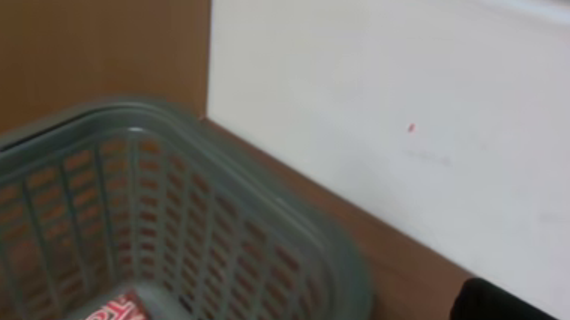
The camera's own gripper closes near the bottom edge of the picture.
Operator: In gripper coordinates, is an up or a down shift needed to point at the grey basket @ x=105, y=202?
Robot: Move the gripper down.
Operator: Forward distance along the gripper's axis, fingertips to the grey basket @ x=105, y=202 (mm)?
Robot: Close to 349 millimetres.
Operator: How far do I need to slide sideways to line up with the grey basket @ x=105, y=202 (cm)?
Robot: That's 11.6 centimetres to the left.
